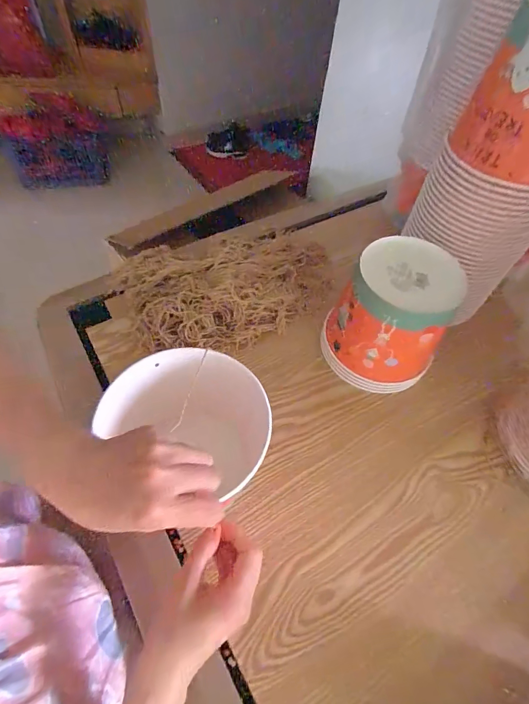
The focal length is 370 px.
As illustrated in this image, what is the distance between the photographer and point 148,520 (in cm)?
23.4

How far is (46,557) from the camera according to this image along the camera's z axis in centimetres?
33.2

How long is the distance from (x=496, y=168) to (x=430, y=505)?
0.40 m

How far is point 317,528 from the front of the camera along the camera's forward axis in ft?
1.38

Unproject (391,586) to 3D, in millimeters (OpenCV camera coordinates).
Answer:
(137, 254, 395)

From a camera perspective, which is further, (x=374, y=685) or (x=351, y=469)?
(x=351, y=469)

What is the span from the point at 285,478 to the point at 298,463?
2.6 centimetres

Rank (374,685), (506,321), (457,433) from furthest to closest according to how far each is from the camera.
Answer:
(506,321) > (457,433) > (374,685)

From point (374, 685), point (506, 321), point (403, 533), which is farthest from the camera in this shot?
point (506, 321)

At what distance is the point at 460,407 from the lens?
1.727 feet

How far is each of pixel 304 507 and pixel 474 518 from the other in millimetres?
206

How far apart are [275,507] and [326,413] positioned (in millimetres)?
143

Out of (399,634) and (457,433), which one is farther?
(457,433)

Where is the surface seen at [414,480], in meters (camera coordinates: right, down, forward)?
(0.187, 0.161, 0.458)

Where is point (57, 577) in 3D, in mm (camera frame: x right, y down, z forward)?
(-188, 205, 331)

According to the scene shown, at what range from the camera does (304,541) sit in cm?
41.2

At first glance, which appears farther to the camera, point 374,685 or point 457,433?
point 457,433

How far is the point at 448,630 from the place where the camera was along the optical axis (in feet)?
1.24

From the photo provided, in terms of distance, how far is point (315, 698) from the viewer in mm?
335

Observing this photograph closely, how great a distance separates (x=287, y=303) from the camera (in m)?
0.58

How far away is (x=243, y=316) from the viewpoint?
1.784ft

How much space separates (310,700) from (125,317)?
501mm

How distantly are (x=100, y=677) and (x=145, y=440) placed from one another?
0.833 ft
